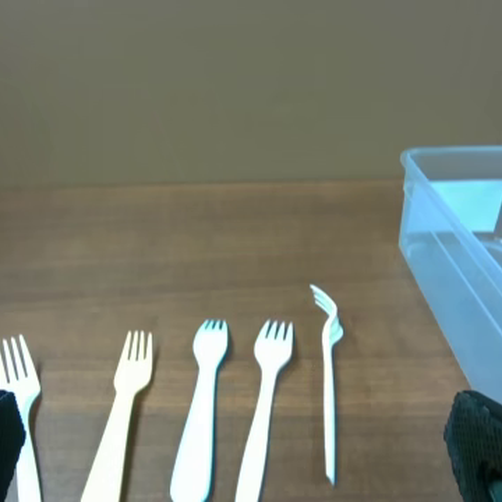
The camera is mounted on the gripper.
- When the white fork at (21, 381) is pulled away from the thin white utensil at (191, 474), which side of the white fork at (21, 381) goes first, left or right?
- left
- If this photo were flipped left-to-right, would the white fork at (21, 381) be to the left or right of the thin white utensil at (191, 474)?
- right
